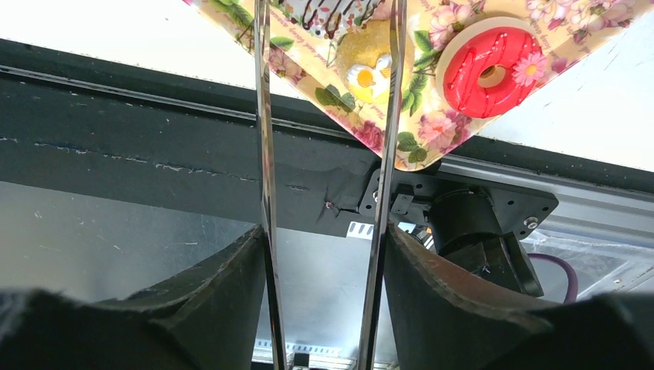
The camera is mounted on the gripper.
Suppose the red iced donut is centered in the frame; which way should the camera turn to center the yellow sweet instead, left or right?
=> left
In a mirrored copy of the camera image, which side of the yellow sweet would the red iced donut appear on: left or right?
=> left
